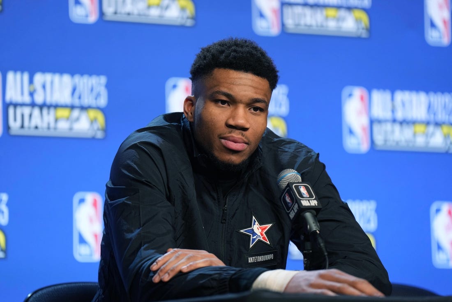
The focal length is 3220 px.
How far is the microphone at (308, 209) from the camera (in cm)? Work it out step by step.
Edge pixels: (277, 175), (328, 267)
Actual span across the line of sight: about 22.3 cm
Apparent span = sqrt((328 - 277)^2 + (267 - 175)^2) = 105 px
Distance from the camera = focal length * actual span / apparent span = 3220 * 22.3 / 105 = 683.9 cm
